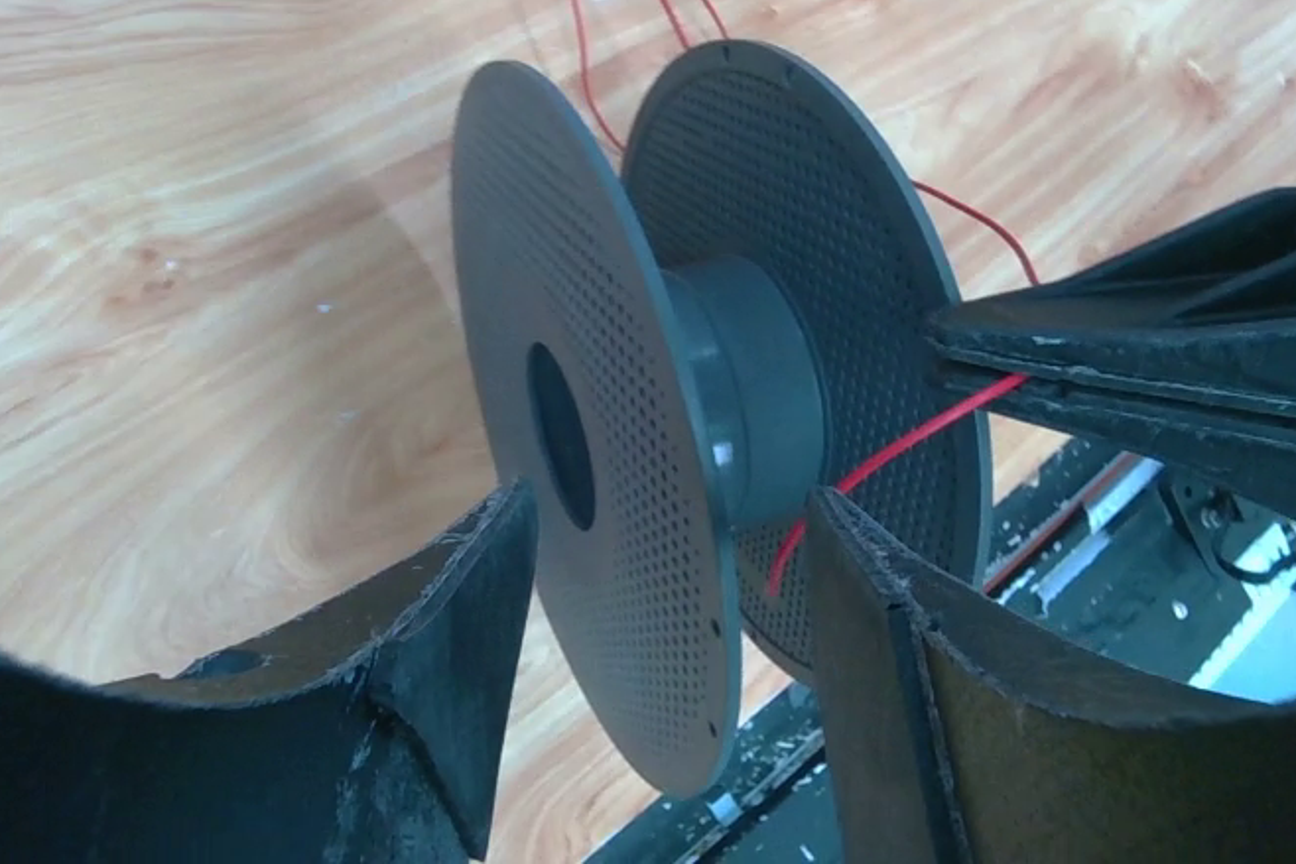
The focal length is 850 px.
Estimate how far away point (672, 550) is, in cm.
17.2
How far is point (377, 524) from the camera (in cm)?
31.5
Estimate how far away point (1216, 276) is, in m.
0.164
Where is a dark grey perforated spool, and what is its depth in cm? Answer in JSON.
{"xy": [645, 372], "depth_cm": 16.4}
